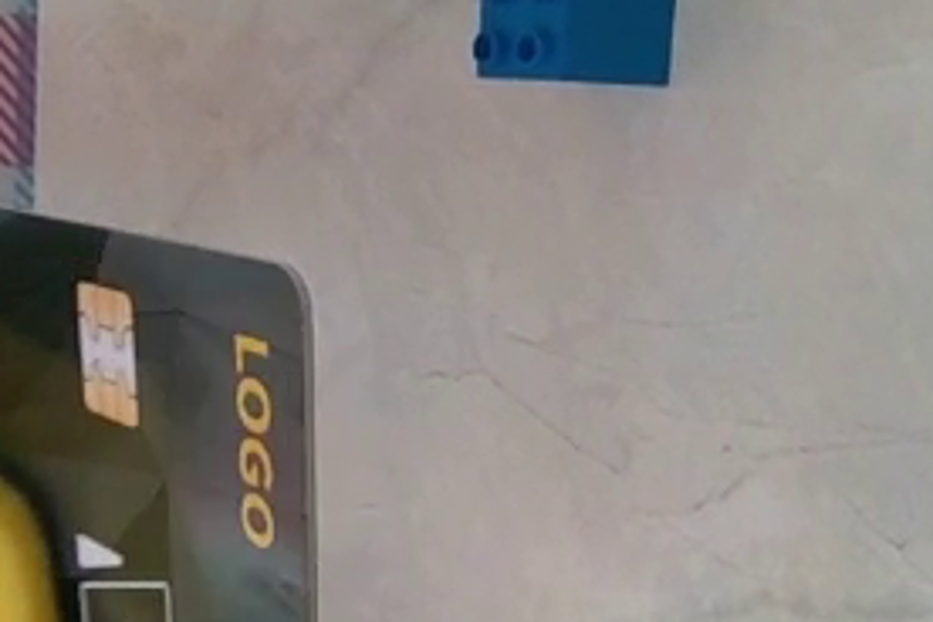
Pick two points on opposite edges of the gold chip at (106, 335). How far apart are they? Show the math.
Actual size ≈ 1.1 cm
Edges: (103, 284), (112, 419)
Size in pixels = √((112 - 103)² + (419 - 284)²) = 135 px
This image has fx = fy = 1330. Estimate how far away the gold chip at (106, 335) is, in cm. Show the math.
Depth = focal length × actual size / size in pixels = 1330 × 1.1 / 135 = 10.8 cm
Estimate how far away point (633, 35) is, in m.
0.334
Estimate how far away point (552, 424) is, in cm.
38.4
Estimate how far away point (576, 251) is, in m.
0.374
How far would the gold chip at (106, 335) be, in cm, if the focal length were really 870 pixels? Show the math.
Depth = focal length × actual size / size in pixels = 870 × 1.1 / 135 = 7.1 cm
